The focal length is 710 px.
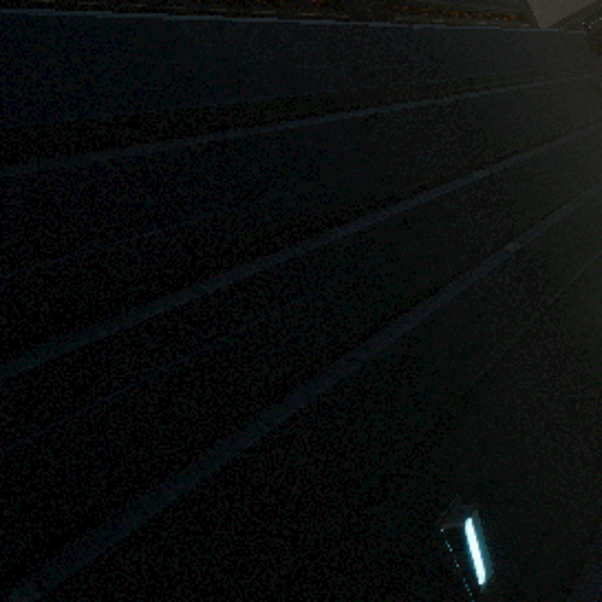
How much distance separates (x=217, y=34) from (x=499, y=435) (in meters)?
4.40

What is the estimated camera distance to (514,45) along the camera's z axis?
9717 mm

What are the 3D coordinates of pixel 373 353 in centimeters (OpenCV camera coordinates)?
(58, 37, 550)

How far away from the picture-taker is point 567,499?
731cm

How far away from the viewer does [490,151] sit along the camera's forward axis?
26.4 ft

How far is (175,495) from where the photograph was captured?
161 inches

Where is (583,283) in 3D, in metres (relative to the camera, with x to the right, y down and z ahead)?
(3.87, -0.25, 9.31)

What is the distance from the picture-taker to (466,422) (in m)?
6.45

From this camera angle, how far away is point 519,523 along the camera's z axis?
259 inches

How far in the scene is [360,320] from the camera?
548cm

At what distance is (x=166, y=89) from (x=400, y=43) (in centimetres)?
343

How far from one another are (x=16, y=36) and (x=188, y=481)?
2648 millimetres

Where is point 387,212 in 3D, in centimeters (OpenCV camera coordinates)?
(78, -80, 620)

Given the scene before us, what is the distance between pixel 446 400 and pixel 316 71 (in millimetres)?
3013

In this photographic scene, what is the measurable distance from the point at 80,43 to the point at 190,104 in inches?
31.6

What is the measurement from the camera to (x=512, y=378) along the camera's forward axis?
724 centimetres

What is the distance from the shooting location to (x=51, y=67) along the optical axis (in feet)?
13.7
